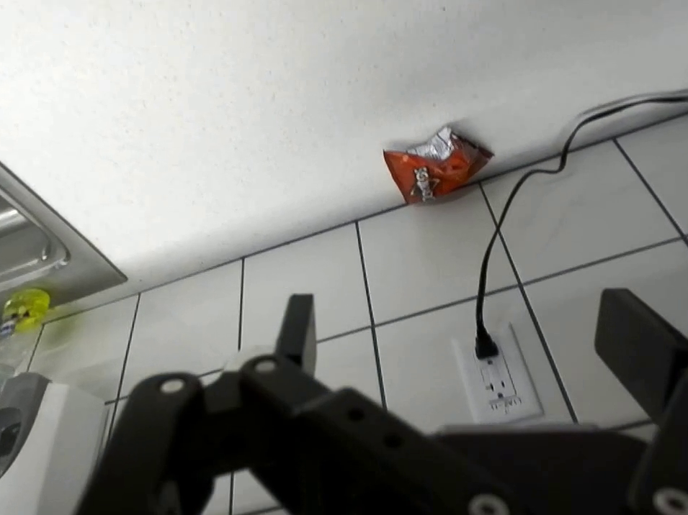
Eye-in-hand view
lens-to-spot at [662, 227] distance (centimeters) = 66
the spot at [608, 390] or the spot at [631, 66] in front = spot at [608, 390]
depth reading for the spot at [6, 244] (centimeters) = 92
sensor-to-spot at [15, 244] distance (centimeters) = 91
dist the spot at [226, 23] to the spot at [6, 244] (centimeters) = 60
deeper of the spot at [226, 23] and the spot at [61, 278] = spot at [61, 278]
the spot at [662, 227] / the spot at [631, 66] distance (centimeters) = 22
